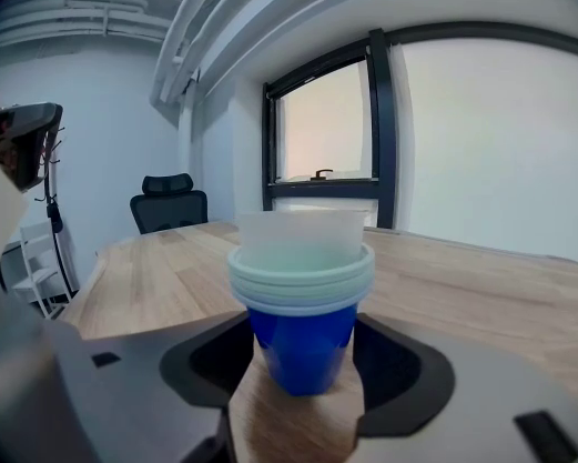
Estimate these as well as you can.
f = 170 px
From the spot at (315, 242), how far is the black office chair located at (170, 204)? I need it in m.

Best guess: 1.268 metres.

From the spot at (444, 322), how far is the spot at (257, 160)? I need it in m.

Best guess: 1.355 metres.

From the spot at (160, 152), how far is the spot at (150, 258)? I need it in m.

Best guess: 1.899 metres.

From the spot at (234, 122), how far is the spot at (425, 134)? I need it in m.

Best guess: 1.174 metres.

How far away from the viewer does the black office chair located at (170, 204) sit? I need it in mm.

Maybe 1010 millimetres.

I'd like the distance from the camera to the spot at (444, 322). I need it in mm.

Roughly 115 millimetres.

